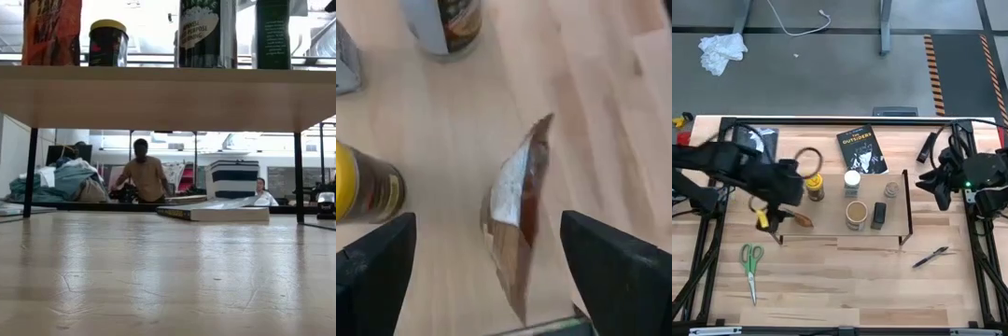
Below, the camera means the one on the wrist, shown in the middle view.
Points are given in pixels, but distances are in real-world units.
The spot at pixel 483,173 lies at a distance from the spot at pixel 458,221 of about four centimetres.
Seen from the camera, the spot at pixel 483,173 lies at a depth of twenty-five centimetres.
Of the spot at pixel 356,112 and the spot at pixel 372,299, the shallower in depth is the spot at pixel 372,299.
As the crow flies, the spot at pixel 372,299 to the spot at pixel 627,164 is thirty-eight centimetres.
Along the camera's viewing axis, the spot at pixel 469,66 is twenty-six centimetres out.
